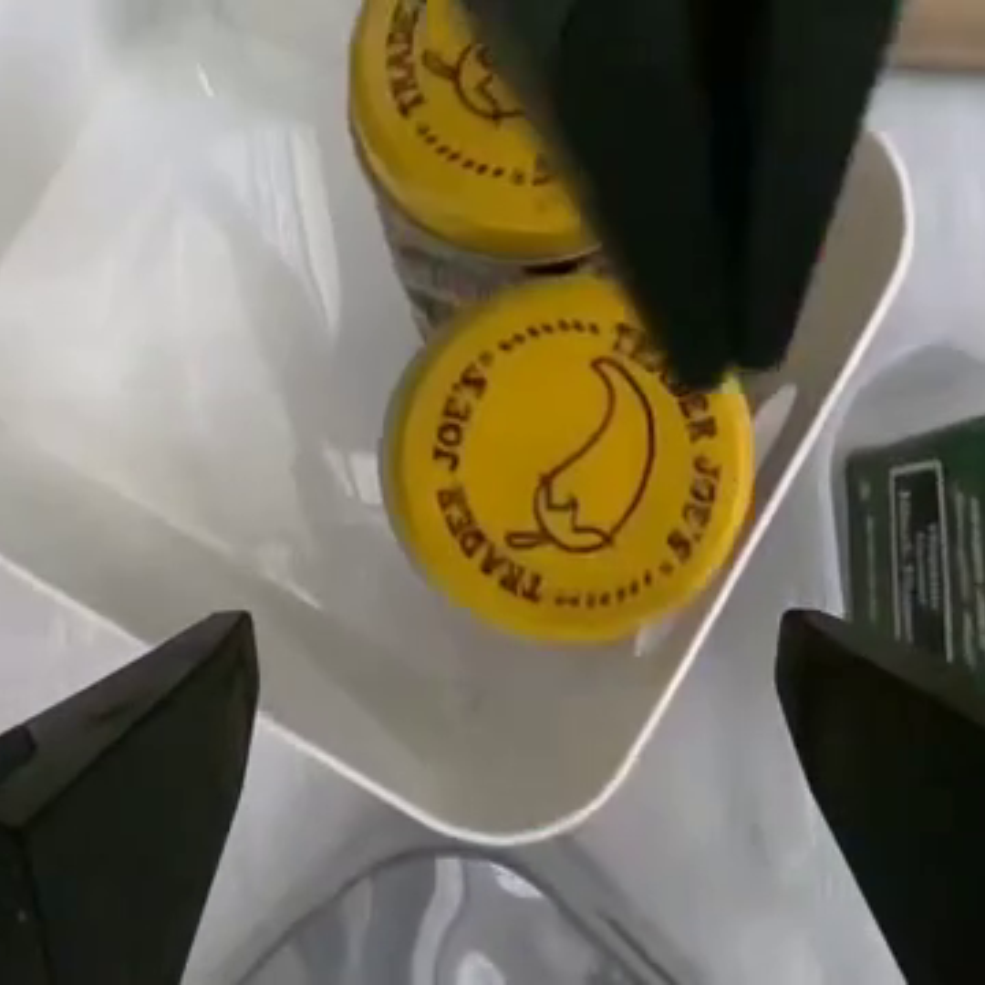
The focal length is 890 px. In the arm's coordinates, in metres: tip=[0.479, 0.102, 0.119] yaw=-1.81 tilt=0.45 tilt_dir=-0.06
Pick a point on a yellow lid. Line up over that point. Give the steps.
Yellow lid: pixel (570, 477)
Where the gripper would land: (526, 646)
Error right in the picture ≈ 0.005 m
Error up in the picture ≈ 0.021 m
Picture right, in the arm's axes = (cos(yaw), sin(yaw)) = (cos(-1.81), sin(-1.81)) = (-0.237, -0.972)
Picture up, in the arm's axes = (-sin(yaw), cos(yaw)) = (0.972, -0.237)
Move = error right × picture right + error up × picture up = 0.005 × (-0.237, -0.972) + 0.021 × (0.972, -0.237) = (0.019, -0.010) m
Goal = tip + move = (0.479, 0.102) + (0.019, -0.010) = (0.498, 0.092) m
Distance to move = √(0.019² + (-0.010)²) = 0.021 m
Lined up to begin with (within 0.02 m)? 0.021 ≥ 0.02, so no
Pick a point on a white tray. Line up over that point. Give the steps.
White tray: pixel (64, 318)
Where the gripper would land: (526, 646)
Error right in the picture ≈ -0.121 m
Error up in the picture ≈ 0.075 m
Picture right, in the arm's axes = (cos(yaw), sin(yaw)) = (cos(-1.81), sin(-1.81)) = (-0.237, -0.972)
Picture up, in the arm's axes = (-sin(yaw), cos(yaw)) = (0.972, -0.237)
Move = error right × picture right + error up × picture up = -0.121 × (-0.237, -0.972) + 0.075 × (0.972, -0.237) = (0.102, 0.100) m
Goal = tip + move = (0.479, 0.102) + (0.102, 0.100) = (0.581, 0.202) m
Distance to move = √(0.102² + 0.100²) = 0.143 m
Lined up to begin with (within 0.02 m)? 0.143 ≥ 0.02, so no
